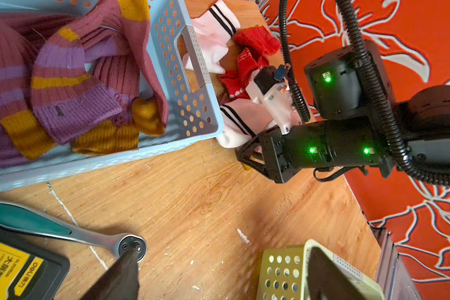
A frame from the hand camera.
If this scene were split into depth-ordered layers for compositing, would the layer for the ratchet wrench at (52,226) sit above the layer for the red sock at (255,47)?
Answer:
yes
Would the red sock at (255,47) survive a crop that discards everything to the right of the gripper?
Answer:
no
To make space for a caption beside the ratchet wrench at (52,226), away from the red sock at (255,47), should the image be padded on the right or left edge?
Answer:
left
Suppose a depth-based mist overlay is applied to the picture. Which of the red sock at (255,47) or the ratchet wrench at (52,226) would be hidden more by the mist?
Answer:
the red sock
